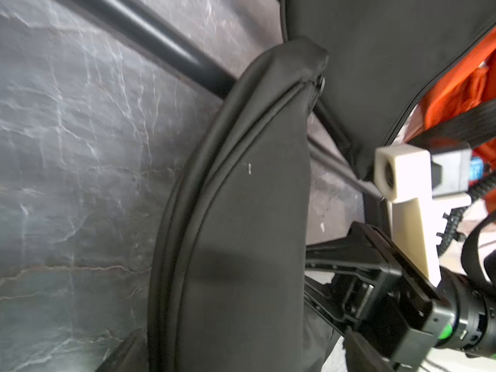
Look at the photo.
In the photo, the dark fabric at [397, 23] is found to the right of the gripper.
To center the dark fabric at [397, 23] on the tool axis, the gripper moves 0.121 m right and 0.112 m up.
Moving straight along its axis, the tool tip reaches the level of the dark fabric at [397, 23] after 0.181 m.
